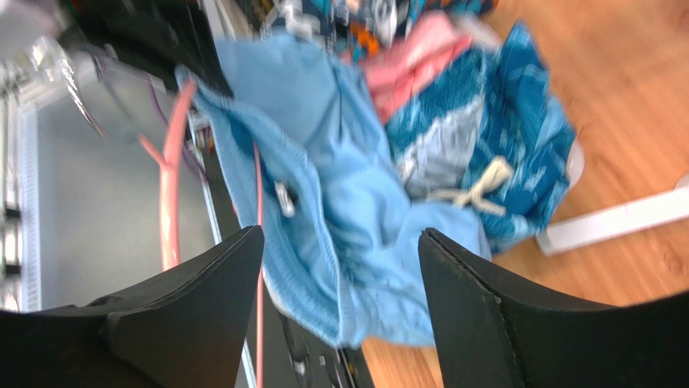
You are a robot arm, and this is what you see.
<question>Need the closer of the spot at pixel 32,248 and the spot at pixel 548,104 to the camera.</question>
<answer>the spot at pixel 548,104</answer>
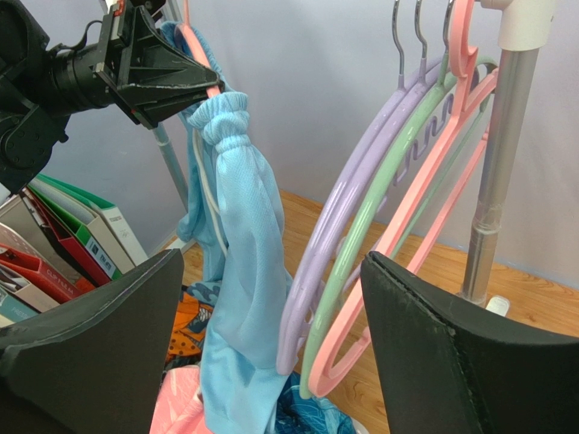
<question>Need the closer of the spot at pixel 492,53 and the spot at pixel 297,93 to the camera.</question>
<answer>the spot at pixel 492,53</answer>
